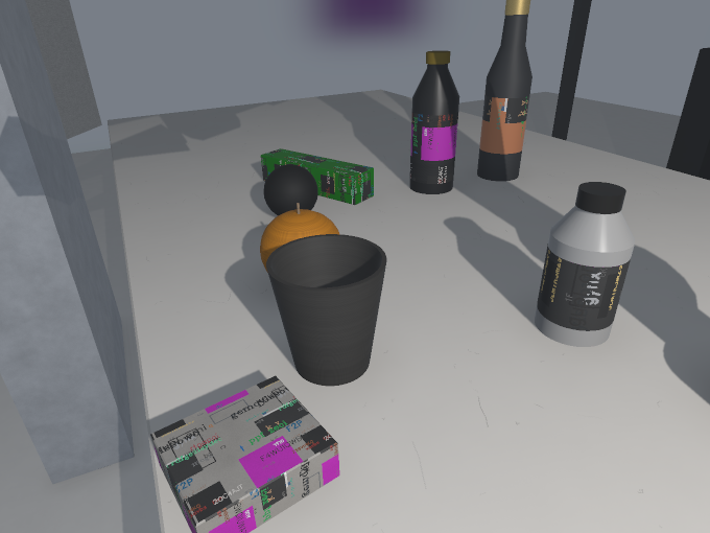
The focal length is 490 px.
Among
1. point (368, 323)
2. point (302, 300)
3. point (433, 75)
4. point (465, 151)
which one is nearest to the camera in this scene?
point (302, 300)

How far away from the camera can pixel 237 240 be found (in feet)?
1.851

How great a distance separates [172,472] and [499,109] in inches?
23.88

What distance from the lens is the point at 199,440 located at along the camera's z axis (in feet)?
0.888

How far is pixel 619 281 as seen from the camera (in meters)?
0.358

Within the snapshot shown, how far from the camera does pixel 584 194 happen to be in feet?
1.138

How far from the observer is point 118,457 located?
1303 millimetres

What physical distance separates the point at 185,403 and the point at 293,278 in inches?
4.50

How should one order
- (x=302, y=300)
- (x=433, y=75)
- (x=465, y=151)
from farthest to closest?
(x=465, y=151) → (x=433, y=75) → (x=302, y=300)

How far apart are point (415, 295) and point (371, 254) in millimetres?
114

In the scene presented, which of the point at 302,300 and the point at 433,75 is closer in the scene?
the point at 302,300

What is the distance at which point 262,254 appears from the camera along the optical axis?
0.442m

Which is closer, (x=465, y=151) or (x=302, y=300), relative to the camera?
(x=302, y=300)

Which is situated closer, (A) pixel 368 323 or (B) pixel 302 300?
(B) pixel 302 300

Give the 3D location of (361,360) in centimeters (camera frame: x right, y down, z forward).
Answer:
(0.5, 6.5, 34.5)

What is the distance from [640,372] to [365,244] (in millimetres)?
214

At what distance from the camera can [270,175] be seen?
1.928ft

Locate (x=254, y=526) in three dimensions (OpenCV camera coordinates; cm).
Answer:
(-5.2, 13.3, 25.1)

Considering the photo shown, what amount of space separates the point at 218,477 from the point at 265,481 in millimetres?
25

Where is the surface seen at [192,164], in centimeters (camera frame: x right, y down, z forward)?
(-27.9, -17.5, 84.0)

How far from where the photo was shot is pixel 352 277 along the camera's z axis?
14.59 inches

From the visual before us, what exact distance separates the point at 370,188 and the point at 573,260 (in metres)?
0.357

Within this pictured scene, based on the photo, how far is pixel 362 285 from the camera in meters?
0.304
